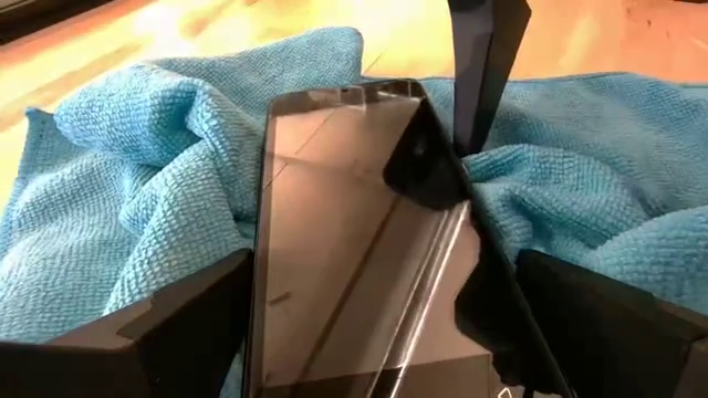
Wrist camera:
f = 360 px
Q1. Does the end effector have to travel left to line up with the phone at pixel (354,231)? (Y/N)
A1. Y

